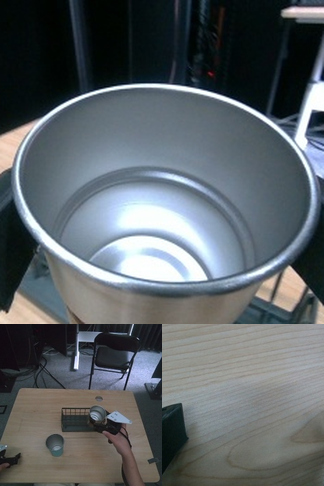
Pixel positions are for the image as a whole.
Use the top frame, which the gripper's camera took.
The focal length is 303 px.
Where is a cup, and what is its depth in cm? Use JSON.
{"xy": [163, 209], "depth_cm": 12.8}
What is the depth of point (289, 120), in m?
1.876
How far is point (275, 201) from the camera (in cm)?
8.6
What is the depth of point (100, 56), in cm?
153.3
